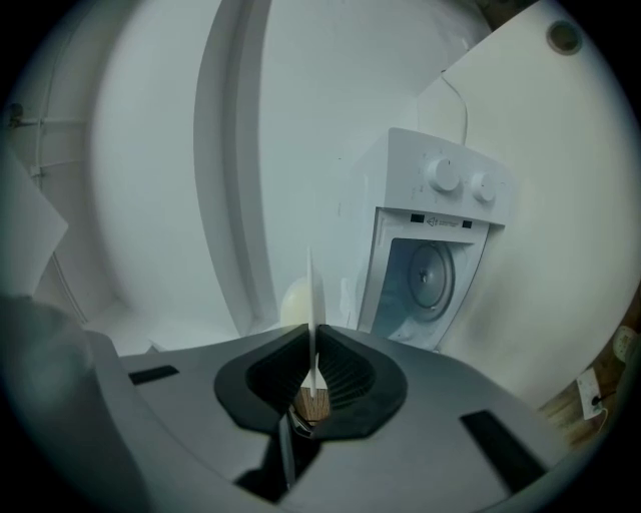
How far is the spot at pixel column 207, row 316 from me, looking through this camera (millimetres)?
602 millimeters.
What's the z-distance of the spot at pixel column 389, row 313 from the camera (millimetres)?
465 millimeters.
Is the spot at pixel column 199, row 326 out past 1200 millimeters from the camera? (Y/N)
N.
which one closer to camera, the spot at pixel column 267, row 230 or the spot at pixel column 422, row 238?
The spot at pixel column 422, row 238.
Estimate the camera's range to the spot at pixel column 219, row 172. In millimetres, please.
470 millimeters.
Length of the straight line joining the spot at pixel column 207, row 316 and the spot at pixel column 199, row 326 (millimetres)?
160 millimeters.
Determine whether the spot at pixel column 216, row 189 is positioned at a distance of less than 300 millimeters from the camera. (Y/N)
N.
